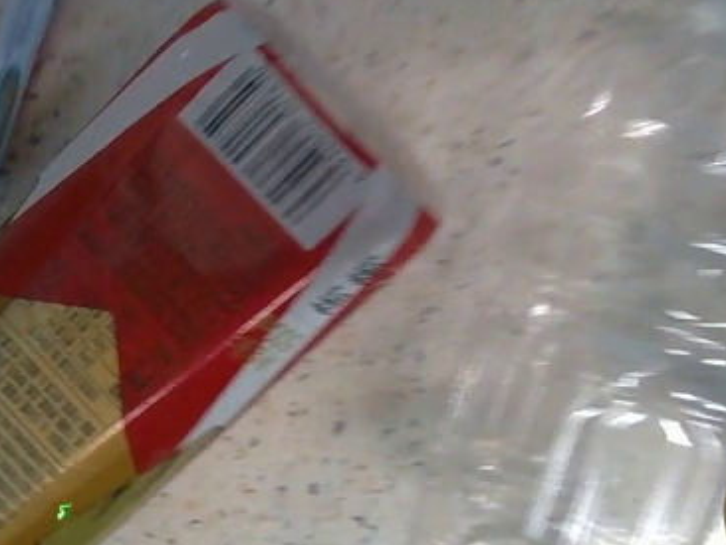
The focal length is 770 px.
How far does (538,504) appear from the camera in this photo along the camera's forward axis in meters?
0.22

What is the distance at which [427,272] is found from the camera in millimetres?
208

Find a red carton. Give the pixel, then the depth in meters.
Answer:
[153, 316], 0.144 meters

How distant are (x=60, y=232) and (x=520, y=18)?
0.415 feet

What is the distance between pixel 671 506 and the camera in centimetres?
21.8

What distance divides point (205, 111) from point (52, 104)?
0.08 meters

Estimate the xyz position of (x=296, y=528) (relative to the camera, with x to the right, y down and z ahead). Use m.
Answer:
(-0.018, 0.070, 0.219)

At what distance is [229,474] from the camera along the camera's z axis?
0.709 feet

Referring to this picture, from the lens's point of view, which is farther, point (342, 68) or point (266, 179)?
point (342, 68)

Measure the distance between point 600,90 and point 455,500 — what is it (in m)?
0.12

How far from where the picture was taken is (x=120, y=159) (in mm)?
141

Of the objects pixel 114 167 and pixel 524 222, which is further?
pixel 524 222

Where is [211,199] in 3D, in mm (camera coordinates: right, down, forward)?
(-28, -13, 140)

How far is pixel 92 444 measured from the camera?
0.15 meters

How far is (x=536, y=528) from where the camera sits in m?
0.22

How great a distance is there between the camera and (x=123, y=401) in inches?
5.78

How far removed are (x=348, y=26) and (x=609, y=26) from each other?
6.8 centimetres
